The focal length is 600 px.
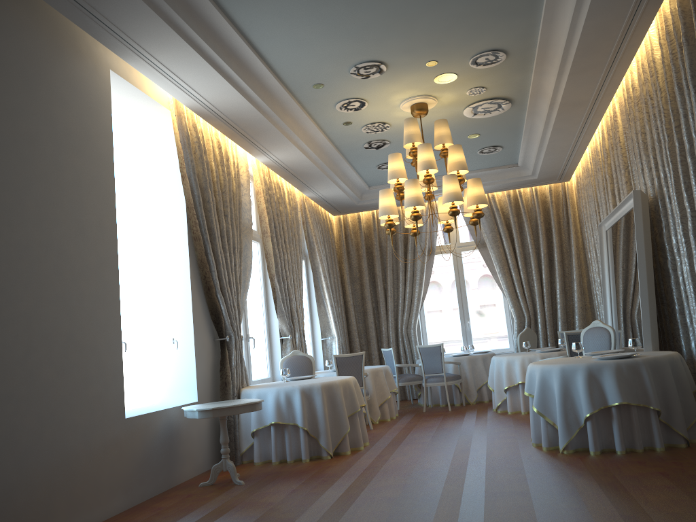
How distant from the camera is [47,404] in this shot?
14.6 ft

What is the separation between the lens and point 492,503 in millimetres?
4299

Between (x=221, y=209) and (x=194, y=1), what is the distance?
2.83m

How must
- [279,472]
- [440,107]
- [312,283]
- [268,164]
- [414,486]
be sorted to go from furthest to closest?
[312,283] > [268,164] > [440,107] > [279,472] > [414,486]

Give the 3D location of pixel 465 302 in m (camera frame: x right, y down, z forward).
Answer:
(2.49, 0.87, 12.80)

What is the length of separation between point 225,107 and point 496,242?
7.09 meters

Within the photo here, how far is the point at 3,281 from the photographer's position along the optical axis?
4185 mm

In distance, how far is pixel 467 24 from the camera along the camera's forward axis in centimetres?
613

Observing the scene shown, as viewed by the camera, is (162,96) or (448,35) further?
(162,96)

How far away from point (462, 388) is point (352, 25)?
6597mm

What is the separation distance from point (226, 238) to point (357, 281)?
5.84 meters

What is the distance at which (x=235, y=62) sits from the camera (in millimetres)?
6246

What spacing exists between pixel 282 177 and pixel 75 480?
6.20 meters

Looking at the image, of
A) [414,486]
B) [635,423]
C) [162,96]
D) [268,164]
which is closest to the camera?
[414,486]

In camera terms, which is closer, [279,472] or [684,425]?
[684,425]

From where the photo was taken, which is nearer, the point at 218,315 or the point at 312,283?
the point at 218,315

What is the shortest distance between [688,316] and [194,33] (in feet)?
18.7

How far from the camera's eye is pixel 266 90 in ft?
23.1

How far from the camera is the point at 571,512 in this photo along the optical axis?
12.8 feet

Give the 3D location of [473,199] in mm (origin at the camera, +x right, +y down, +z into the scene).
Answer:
(1553, -762, 7466)

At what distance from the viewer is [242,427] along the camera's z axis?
6.94 meters

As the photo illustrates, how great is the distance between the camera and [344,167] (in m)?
10.4

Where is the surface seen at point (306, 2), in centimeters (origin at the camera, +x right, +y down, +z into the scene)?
(-38, -235, 547)
